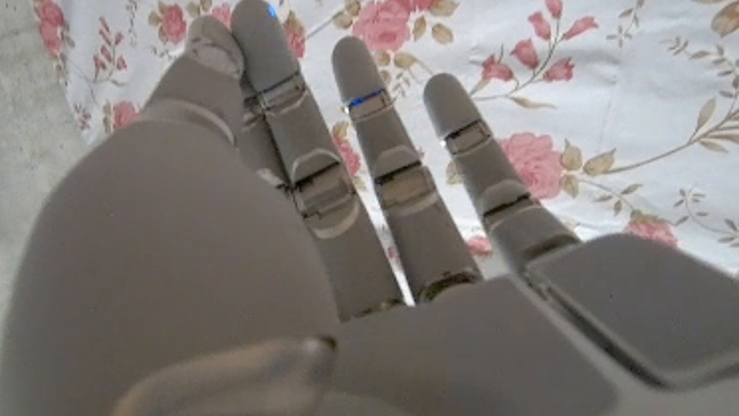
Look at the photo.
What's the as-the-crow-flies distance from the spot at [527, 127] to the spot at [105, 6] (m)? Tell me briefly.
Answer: Best guess: 0.585 meters.
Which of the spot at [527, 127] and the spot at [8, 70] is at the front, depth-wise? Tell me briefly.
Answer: The spot at [527, 127], I think.
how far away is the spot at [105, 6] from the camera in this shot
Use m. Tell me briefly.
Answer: 0.581 meters.
